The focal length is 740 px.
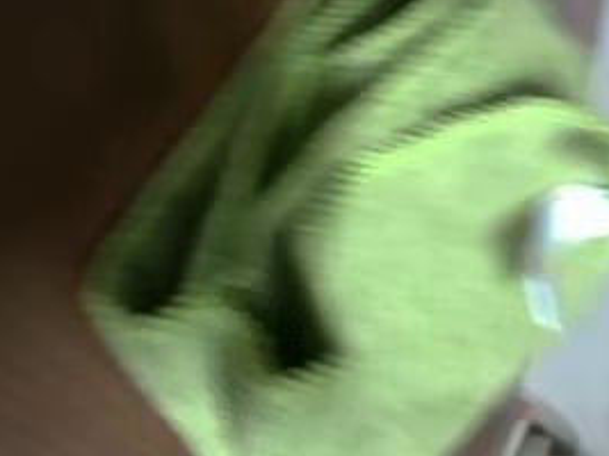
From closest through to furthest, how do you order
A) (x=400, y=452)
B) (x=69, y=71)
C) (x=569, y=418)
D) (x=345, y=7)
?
1. (x=69, y=71)
2. (x=345, y=7)
3. (x=400, y=452)
4. (x=569, y=418)

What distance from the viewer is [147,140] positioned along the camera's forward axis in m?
0.129

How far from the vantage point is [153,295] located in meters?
0.130

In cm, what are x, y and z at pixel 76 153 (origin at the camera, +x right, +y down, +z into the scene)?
(-3.6, -1.2, 11.4)

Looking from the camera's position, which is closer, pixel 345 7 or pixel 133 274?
pixel 133 274

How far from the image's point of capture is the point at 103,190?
12.3 cm

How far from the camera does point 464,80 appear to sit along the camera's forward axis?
0.480ft

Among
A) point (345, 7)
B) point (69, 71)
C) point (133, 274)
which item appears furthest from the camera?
point (345, 7)

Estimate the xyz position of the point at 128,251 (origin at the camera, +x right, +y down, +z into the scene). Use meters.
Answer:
(-0.031, 0.004, 0.128)

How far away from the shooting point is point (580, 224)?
19.0 cm

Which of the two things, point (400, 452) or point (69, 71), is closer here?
point (69, 71)

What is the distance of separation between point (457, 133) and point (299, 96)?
0.103 feet

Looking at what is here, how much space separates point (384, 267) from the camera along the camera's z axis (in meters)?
0.159

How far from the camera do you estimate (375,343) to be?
17.1 cm

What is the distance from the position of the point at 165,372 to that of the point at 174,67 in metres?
0.056

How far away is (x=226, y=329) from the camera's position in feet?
0.407

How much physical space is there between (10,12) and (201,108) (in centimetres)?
5.0

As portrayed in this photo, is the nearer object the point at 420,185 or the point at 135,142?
the point at 135,142

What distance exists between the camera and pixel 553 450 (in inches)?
53.05

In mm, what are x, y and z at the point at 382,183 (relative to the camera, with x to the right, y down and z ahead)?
(14, -8, 144)

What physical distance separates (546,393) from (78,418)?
1.168 m

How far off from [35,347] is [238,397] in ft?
0.125

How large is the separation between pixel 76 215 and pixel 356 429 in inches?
3.83
